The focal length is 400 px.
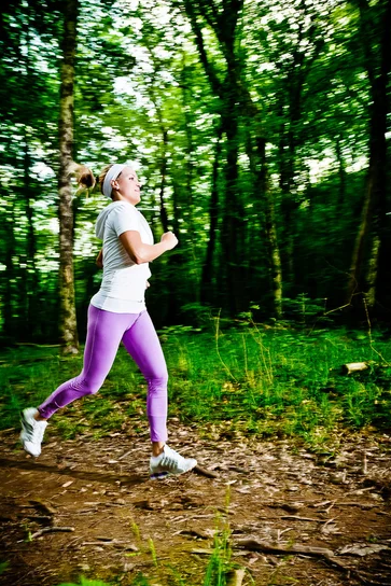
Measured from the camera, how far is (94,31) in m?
10.6

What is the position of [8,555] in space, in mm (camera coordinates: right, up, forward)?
(-1017, -1424, 2155)

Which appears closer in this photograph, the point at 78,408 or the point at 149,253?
the point at 149,253

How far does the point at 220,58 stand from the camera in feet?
51.3

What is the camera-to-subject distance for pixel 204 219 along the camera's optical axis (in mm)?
17184

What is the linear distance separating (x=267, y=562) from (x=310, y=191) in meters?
12.5

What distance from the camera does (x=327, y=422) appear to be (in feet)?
13.2

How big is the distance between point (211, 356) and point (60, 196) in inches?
188

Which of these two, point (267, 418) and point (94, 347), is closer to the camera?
point (94, 347)

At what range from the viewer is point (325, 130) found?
11.4 meters

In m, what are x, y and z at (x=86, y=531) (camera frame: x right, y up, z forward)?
(-0.65, -1.43, 2.38)

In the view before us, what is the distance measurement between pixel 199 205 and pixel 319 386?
12.6m

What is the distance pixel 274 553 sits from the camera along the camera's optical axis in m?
2.06

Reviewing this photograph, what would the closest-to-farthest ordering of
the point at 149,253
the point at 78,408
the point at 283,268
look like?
the point at 149,253 → the point at 78,408 → the point at 283,268

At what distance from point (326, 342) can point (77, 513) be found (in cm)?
541

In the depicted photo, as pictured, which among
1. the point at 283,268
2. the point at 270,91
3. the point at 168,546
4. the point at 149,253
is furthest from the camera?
the point at 283,268

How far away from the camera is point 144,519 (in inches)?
98.9

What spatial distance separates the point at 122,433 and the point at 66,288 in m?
5.26

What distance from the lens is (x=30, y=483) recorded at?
3.18 metres

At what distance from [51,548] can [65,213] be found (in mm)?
7584

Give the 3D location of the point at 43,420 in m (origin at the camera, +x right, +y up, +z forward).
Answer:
(-1.24, -1.04, 3.27)

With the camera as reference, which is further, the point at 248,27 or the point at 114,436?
the point at 248,27

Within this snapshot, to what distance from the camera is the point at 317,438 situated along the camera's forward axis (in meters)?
3.69
